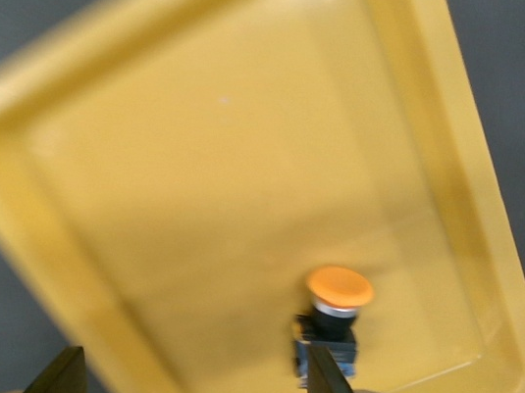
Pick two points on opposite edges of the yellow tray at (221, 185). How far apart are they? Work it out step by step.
Actual span ≈ 27.6 cm
Edges: (9, 260), (494, 171)
Apparent span = √((494 - 9)² + (260 - 171)²) = 493 px
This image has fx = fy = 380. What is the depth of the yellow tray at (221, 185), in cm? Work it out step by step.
Distance from the camera = focal length × actual span / apparent span = 380 × 27.6 / 493 = 21.3 cm
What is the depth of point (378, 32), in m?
0.201
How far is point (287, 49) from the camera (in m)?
0.207
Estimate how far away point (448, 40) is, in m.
0.179
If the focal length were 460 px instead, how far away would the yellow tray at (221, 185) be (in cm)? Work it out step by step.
Distance from the camera = focal length × actual span / apparent span = 460 × 27.6 / 493 = 25.8 cm
